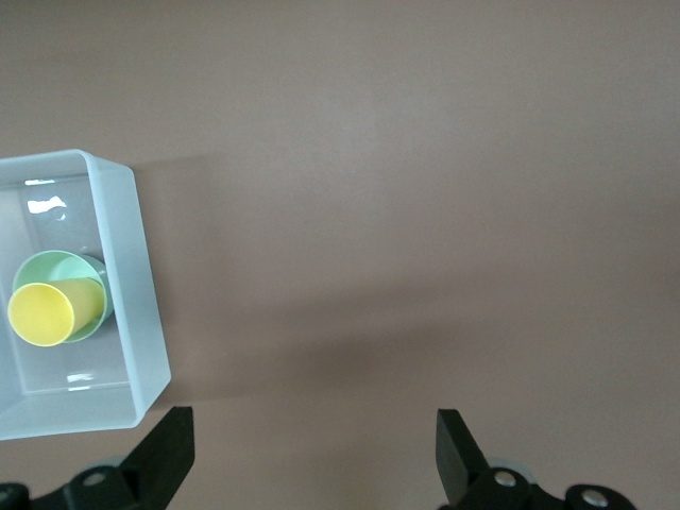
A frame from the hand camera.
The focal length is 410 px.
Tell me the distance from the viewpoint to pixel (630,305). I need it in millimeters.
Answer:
536 mm
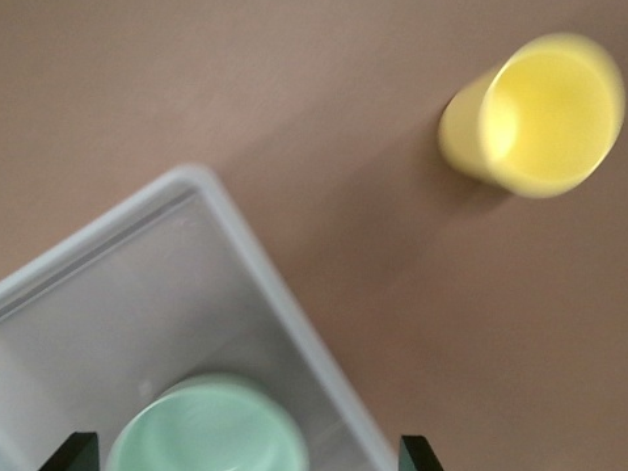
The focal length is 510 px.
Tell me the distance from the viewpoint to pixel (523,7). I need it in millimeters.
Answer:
340 mm
